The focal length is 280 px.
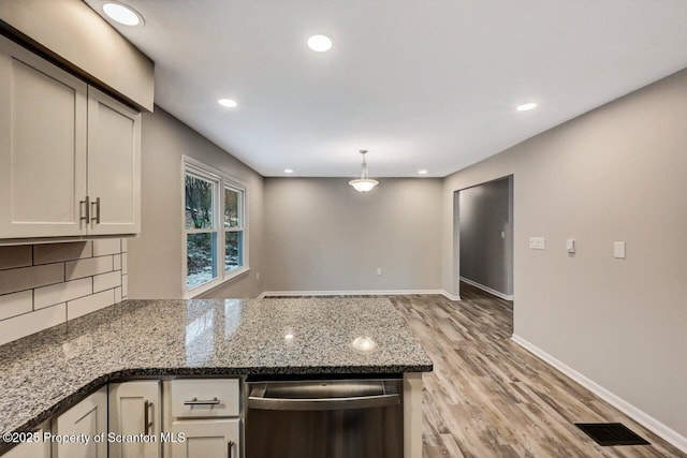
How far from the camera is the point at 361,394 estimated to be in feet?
3.47

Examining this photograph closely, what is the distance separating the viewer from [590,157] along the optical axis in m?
2.43

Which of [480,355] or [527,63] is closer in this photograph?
[527,63]

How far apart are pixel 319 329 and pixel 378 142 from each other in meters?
2.43

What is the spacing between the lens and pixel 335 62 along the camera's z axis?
168 centimetres

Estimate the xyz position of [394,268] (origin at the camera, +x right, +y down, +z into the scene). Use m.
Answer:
(1.03, 0.80, 5.72)

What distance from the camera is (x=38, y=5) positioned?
3.40 feet

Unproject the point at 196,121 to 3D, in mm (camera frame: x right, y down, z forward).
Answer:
(-1363, -999, 2641)

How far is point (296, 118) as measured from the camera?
2.54 meters

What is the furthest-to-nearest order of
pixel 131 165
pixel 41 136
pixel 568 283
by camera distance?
pixel 568 283, pixel 131 165, pixel 41 136

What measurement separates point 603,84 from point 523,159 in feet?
4.49

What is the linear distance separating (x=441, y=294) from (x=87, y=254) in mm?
5430

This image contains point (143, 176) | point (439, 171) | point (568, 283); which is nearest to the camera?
point (143, 176)

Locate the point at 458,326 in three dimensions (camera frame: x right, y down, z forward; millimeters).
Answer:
(1610, 1363, 3961)

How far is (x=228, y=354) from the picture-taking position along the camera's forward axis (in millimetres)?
1143

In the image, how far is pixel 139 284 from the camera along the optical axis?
205 cm

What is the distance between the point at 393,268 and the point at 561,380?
333 centimetres

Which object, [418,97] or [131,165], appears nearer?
[131,165]

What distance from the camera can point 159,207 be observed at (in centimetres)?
232

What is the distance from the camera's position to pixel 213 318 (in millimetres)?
1599

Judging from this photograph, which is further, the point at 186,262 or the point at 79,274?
the point at 186,262

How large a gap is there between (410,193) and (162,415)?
525cm

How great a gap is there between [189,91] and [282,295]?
4.25m
